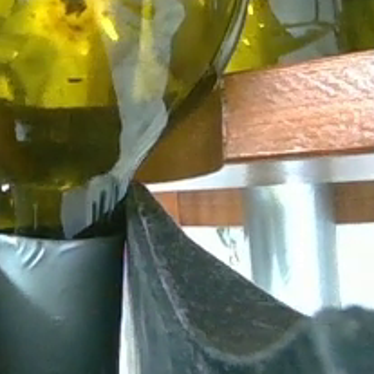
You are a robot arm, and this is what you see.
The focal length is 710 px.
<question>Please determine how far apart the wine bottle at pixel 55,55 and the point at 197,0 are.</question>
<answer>0.9in</answer>
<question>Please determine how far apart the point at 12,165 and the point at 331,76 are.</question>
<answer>2.0in</answer>
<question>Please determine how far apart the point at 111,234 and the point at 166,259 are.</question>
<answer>1.0in</answer>
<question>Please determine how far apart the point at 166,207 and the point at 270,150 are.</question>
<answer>5.3in</answer>
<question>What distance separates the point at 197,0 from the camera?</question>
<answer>4.1in</answer>
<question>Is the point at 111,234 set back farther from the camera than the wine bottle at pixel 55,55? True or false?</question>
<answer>True</answer>
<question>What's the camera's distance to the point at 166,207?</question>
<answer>9.7in</answer>
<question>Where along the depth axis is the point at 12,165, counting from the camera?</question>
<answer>4.3in</answer>
